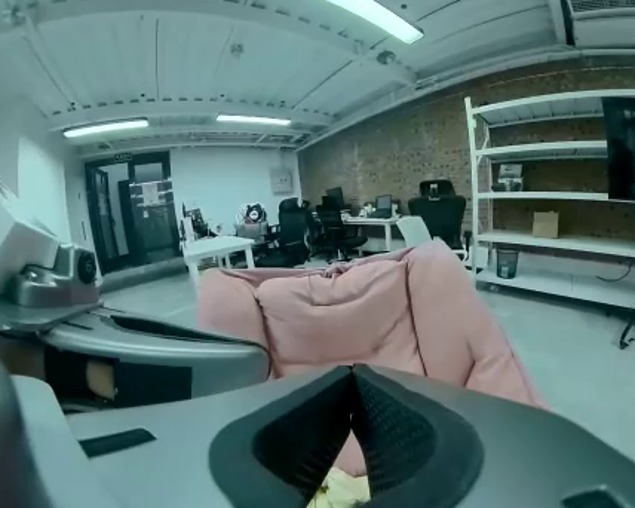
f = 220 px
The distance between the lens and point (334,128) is 4.26m.
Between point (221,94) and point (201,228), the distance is 2.08m.
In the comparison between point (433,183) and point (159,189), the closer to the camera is point (433,183).
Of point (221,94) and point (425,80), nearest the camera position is point (425,80).
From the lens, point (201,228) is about 2.93m away.
